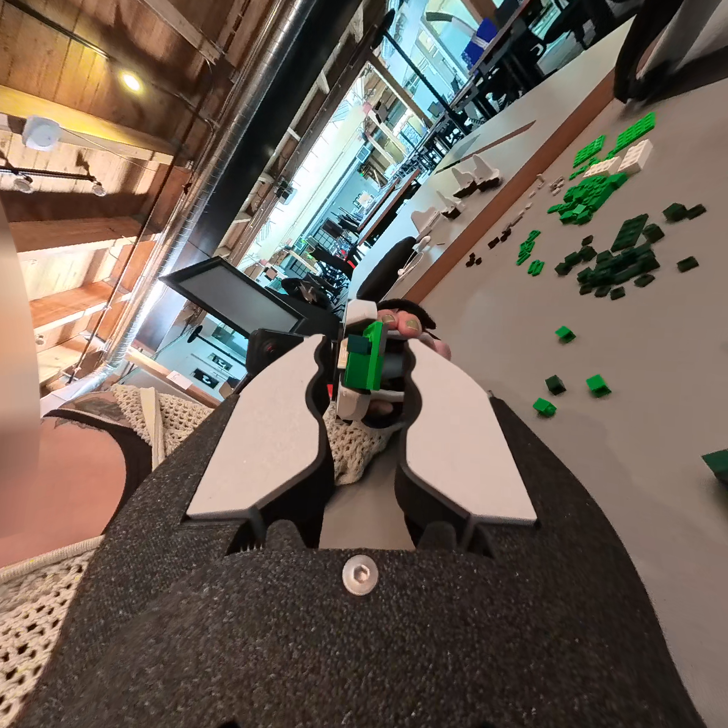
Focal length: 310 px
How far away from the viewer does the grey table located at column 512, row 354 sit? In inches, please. approx. 10.7 in
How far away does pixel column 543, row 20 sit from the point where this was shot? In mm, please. approx. 3501 mm
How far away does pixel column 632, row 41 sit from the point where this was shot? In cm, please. approx. 31.7 cm
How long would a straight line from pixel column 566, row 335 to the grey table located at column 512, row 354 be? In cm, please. approx. 5.1 cm
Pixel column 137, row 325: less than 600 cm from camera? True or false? true
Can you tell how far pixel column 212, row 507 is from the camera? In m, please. approx. 0.063 m
